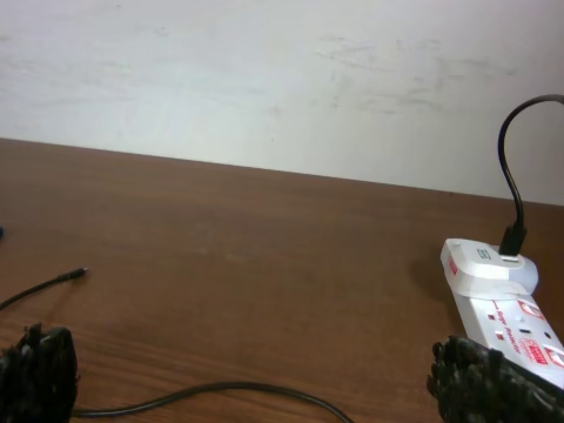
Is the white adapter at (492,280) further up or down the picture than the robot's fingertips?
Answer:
The white adapter at (492,280) is further up in the picture.
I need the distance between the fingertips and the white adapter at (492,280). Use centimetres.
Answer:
The white adapter at (492,280) is 30.8 cm away.
